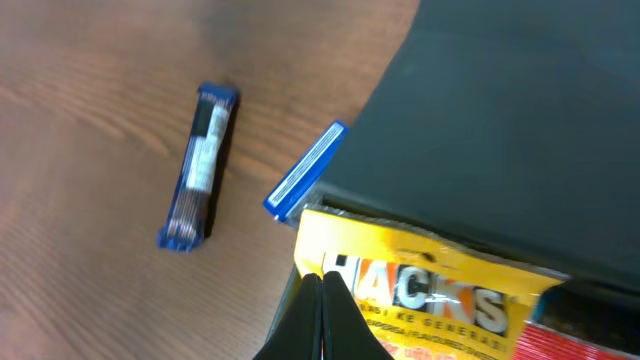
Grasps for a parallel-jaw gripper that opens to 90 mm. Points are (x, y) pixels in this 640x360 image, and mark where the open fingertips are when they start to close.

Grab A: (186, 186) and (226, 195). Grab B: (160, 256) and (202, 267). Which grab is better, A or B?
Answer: A

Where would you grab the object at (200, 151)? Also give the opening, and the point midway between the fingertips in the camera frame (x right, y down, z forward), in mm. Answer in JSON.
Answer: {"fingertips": [[187, 132], [252, 132]], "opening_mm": 65, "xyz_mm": [-85, -40, 281]}

